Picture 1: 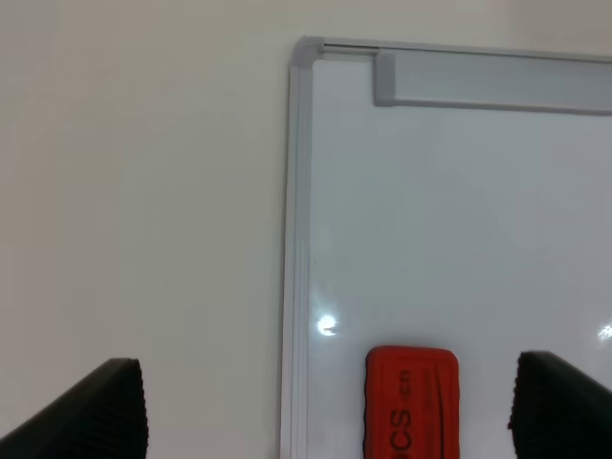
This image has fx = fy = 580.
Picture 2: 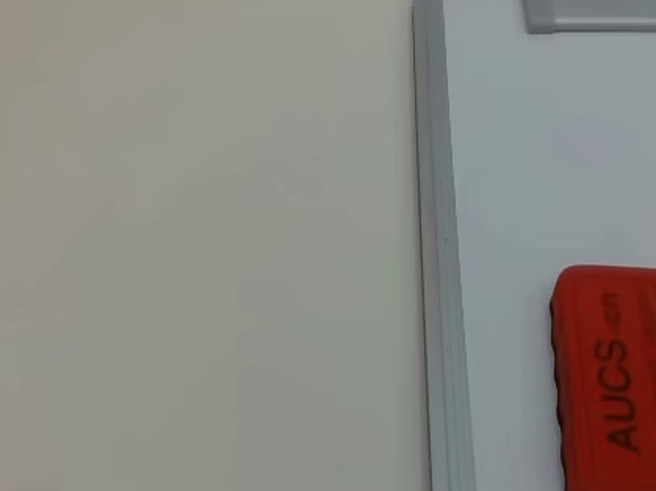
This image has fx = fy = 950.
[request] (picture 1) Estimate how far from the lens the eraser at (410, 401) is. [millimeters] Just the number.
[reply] 357
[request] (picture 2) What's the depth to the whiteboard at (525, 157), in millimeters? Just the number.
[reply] 484
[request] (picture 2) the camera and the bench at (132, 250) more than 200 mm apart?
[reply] Yes
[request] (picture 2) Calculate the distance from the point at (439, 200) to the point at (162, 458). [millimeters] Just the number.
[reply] 182
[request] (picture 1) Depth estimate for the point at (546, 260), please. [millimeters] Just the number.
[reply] 420
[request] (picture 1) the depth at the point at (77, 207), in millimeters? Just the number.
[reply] 392
